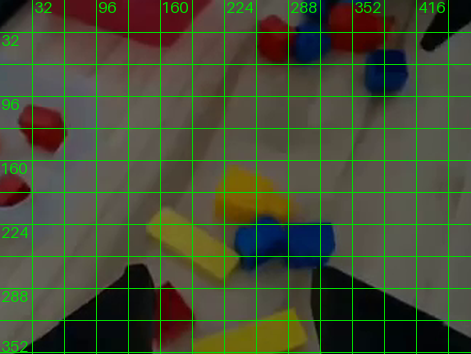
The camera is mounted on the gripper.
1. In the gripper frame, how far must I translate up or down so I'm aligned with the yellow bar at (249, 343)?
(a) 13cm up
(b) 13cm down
b
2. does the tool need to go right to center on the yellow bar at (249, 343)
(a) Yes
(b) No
a
